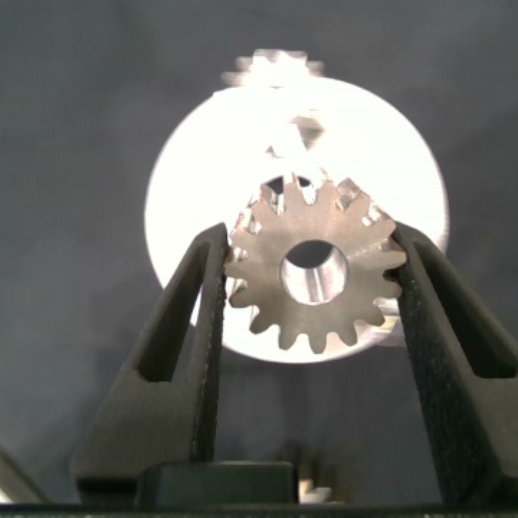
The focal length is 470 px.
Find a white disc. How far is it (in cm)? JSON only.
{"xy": [215, 166], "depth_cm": 21.8}
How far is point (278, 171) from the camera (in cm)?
21.5
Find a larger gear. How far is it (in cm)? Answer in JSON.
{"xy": [312, 297], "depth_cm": 11.3}
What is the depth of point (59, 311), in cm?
25.7
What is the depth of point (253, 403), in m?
0.250
